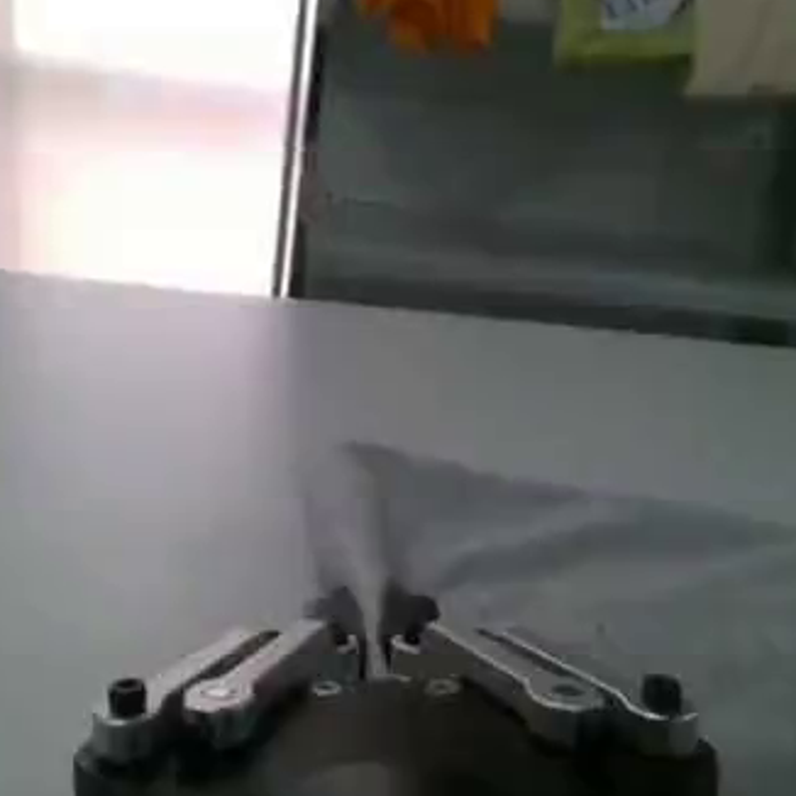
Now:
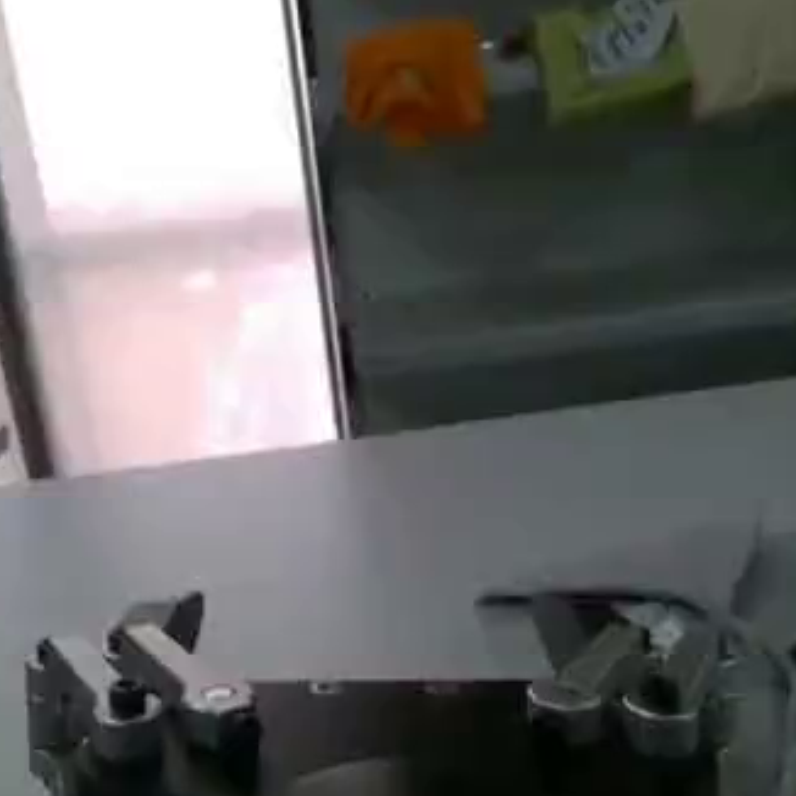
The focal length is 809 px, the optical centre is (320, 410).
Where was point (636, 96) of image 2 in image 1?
[638, 56]
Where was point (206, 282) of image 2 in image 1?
[168, 145]
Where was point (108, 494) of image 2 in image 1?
[44, 293]
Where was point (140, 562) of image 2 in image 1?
[70, 352]
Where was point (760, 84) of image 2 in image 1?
[755, 77]
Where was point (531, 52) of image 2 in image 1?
out of view
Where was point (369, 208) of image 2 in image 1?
[352, 109]
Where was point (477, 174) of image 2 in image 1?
[465, 102]
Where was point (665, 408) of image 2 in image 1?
[599, 339]
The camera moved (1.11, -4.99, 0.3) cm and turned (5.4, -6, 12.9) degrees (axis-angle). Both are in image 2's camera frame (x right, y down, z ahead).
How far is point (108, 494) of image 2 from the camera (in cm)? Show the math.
In image 1: (44, 293)
Lens distortion: small
Without the rotation = (44, 293) rotated by (-5.4, 6, -12.9) degrees = (126, 425)
Parallax in y = 425 − 494 = -69 px
Pixels from centre = 425 − 410 = 15 px
Depth = (focal length × move down − pixels from centre × move ahead) / parallax = (809 × (-4.99) − 15 × 0.3) / (-69) = (-4036.91 − 4.5) / (-69) = -4041.41 / (-69) = 58.6 cm
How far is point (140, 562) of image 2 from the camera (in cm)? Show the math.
In image 1: (70, 352)
Lens distortion: small
Without the rotation = (70, 352) rotated by (-5.4, 6, -12.9) degrees = (161, 475)
Parallax in y = 475 − 562 = -87 px
Pixels from centre = 475 − 410 = 65 px
Depth = (focal length × move down − pixels from centre × move ahead) / parallax = (809 × (-4.99) − 65 × 0.3) / (-87) = (-4036.91 − 19.5) / (-87) = -4056.41 / (-87) = 46.6 cm
